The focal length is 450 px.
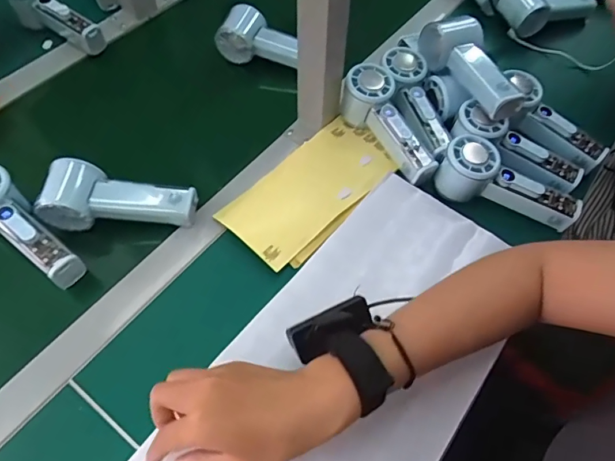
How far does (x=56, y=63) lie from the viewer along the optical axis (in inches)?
24.95

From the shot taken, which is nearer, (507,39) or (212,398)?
(212,398)

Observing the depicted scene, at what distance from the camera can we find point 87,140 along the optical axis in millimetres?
700

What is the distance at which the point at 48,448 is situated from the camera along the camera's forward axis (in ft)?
1.52

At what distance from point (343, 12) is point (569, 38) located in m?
0.45

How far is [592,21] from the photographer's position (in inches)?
28.26

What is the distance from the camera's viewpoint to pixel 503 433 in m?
0.48

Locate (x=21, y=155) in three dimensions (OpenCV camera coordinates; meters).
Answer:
(-0.403, -0.106, 0.649)

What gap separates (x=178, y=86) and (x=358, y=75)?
32.8 centimetres

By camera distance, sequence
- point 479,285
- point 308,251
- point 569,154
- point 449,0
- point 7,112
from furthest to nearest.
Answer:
point 449,0 → point 7,112 → point 569,154 → point 308,251 → point 479,285

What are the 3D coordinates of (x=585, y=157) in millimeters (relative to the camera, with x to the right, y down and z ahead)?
(332, -87, 529)

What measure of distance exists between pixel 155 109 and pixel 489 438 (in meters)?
0.65

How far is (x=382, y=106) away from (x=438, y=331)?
11.14 inches

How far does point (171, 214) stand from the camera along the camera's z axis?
476mm

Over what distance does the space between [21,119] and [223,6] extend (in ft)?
1.19

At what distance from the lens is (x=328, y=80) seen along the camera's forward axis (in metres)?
0.53

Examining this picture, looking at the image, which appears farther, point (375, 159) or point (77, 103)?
point (77, 103)

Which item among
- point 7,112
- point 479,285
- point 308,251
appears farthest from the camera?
point 7,112

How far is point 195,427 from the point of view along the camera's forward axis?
0.30 metres

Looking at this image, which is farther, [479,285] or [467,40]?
[467,40]

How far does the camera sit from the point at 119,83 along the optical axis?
67.3cm

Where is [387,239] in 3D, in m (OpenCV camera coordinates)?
(0.088, 0.010, 0.495)
